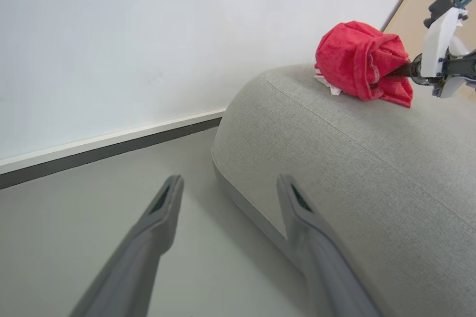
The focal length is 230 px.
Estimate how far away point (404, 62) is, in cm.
35.7
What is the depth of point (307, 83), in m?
0.416
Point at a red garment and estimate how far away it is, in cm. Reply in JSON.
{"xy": [358, 59], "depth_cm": 34.2}
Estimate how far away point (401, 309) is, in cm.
32.8
